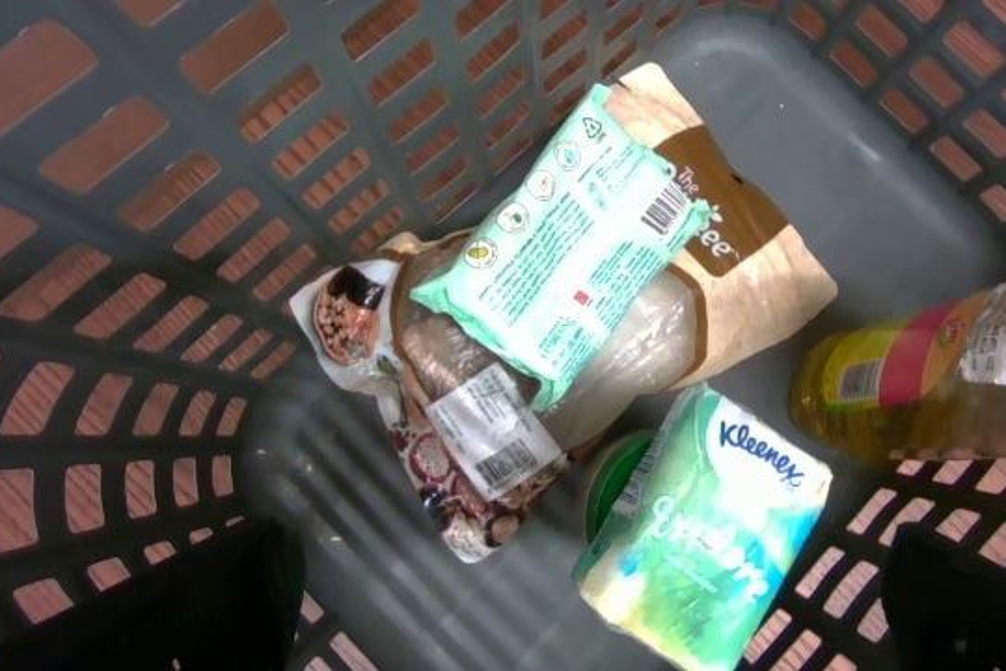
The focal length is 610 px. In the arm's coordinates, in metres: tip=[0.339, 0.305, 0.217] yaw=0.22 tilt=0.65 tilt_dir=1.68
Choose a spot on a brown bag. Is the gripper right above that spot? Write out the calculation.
Brown bag: at (757, 261)
Spot straight below the gripper: (542, 487)
Offset right in the image ≈ 0.101 m
Offset up in the image ≈ 0.107 m
Image right, in the arm's axes = (cos(yaw), sin(yaw)) = (cos(0.22), sin(0.22)) = (0.976, 0.218)
Image up, in the arm's axes = (-sin(yaw), cos(yaw)) = (-0.218, 0.976)
Move = offset right * image right + offset up * image up = 0.101 * (0.976, 0.218) + 0.107 * (-0.218, 0.976) = (0.075, 0.126) m
Goal = tip + move = (0.339, 0.305) + (0.075, 0.126) = (0.414, 0.431) m
Distance to move = sqrt(0.075^2 + 0.126^2) = 0.147 m
Lined up (within 0.02 m)? 0.147 >= 0.02, so no
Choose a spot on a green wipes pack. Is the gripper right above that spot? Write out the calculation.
Green wipes pack: at (563, 243)
Spot straight below the gripper: (542, 487)
Offset right in the image ≈ 0.006 m
Offset up in the image ≈ 0.099 m
Image right, in the arm's axes = (cos(yaw), sin(yaw)) = (cos(0.22), sin(0.22)) = (0.976, 0.218)
Image up, in the arm's axes = (-sin(yaw), cos(yaw)) = (-0.218, 0.976)
Move = offset right * image right + offset up * image up = 0.006 * (0.976, 0.218) + 0.099 * (-0.218, 0.976) = (-0.016, 0.098) m
Goal = tip + move = (0.339, 0.305) + (-0.016, 0.098) = (0.323, 0.403) m
Distance to move = sqrt((-0.016)^2 + 0.098^2) = 0.099 m
Lined up (within 0.02 m)? 0.099 >= 0.02, so no
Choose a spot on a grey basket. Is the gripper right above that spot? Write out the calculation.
Grey basket: at (824, 129)
Spot straight below the gripper: (542, 487)
Offset right in the image ≈ 0.149 m
Offset up in the image ≈ 0.188 m
Image right, in the arm's axes = (cos(yaw), sin(yaw)) = (cos(0.22), sin(0.22)) = (0.976, 0.218)
Image up, in the arm's axes = (-sin(yaw), cos(yaw)) = (-0.218, 0.976)
Move = offset right * image right + offset up * image up = 0.149 * (0.976, 0.218) + 0.188 * (-0.218, 0.976) = (0.104, 0.216) m
Goal = tip + move = (0.339, 0.305) + (0.104, 0.216) = (0.443, 0.521) m
Distance to move = sqrt(0.104^2 + 0.216^2) = 0.240 m
Lined up (within 0.02 m)? 0.240 >= 0.02, so no
